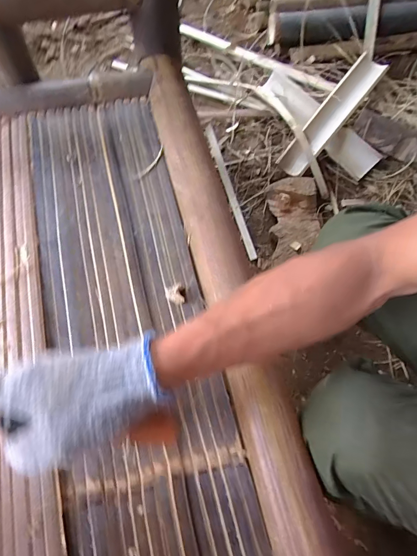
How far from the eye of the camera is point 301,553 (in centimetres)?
30.6

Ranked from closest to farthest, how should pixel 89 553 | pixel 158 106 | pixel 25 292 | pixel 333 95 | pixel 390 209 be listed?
pixel 89 553 → pixel 25 292 → pixel 390 209 → pixel 158 106 → pixel 333 95

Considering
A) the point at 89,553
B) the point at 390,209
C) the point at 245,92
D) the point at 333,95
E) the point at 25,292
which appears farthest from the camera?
the point at 245,92

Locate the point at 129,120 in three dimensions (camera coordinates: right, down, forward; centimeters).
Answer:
(-11.3, -22.6, 51.1)

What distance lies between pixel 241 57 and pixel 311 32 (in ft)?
0.665

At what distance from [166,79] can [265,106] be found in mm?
454

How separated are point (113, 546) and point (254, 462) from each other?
14.0cm

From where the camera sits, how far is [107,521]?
1.041ft

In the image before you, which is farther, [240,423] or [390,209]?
[390,209]

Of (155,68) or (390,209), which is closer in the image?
(390,209)

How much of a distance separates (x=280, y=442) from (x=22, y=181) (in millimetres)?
434

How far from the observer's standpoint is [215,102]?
0.929 metres

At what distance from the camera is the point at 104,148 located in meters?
0.491

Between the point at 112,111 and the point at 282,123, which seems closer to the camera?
the point at 112,111

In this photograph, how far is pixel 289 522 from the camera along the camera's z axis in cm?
31.5

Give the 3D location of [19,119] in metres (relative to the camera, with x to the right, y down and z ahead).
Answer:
(-0.270, -0.226, 0.510)

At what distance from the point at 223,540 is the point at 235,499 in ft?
0.112

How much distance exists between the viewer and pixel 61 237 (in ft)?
1.414

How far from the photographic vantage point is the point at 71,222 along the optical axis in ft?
1.441

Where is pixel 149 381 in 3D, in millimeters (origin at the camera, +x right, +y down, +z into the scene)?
(-42, 73, 255)

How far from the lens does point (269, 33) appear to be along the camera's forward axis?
3.341 ft

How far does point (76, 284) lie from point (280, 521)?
308 millimetres

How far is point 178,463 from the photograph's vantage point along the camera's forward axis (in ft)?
1.105
